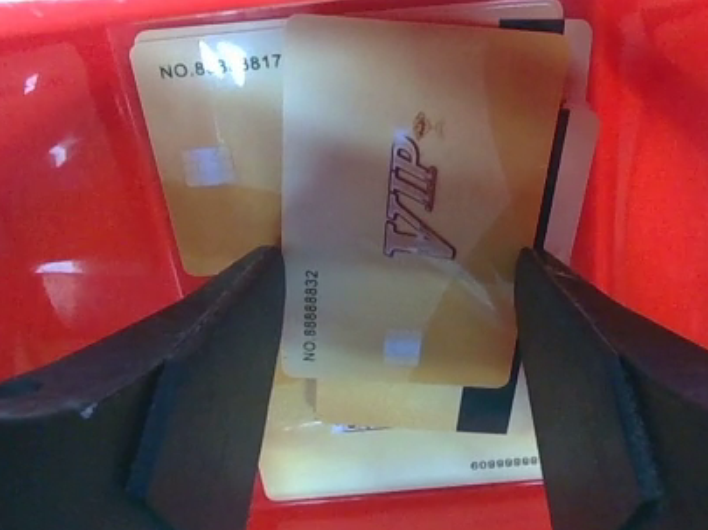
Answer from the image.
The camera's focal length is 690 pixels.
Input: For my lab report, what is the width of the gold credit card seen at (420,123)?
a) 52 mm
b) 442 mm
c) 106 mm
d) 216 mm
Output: a
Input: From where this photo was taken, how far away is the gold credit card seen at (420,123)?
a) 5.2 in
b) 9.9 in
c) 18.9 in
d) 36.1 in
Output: a
